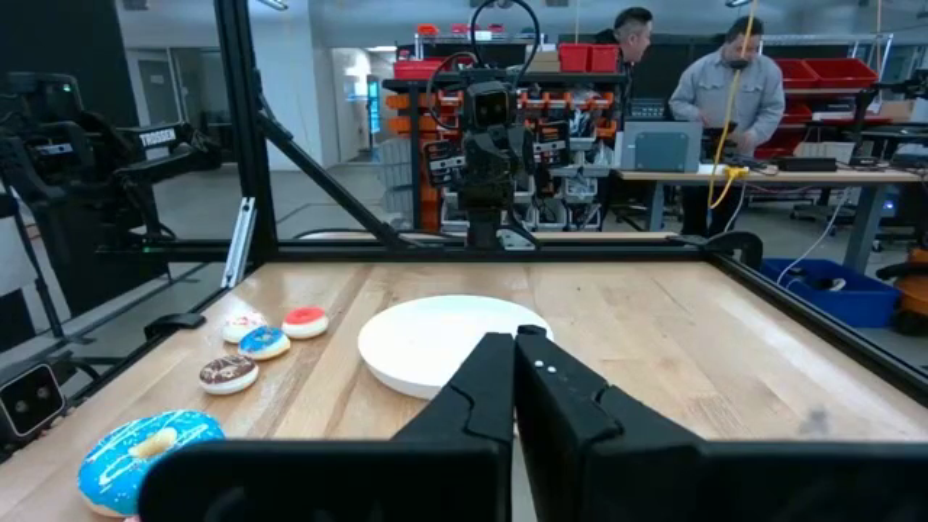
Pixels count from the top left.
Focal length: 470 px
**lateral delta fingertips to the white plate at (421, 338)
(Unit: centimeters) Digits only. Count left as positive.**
5.9

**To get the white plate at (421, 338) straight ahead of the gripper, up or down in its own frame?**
down

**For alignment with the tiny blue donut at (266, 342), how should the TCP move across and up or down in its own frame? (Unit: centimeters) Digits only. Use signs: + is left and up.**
20.9, -17.8

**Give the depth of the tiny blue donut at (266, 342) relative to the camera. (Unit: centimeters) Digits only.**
45.6

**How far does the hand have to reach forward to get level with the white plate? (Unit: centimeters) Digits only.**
33.3

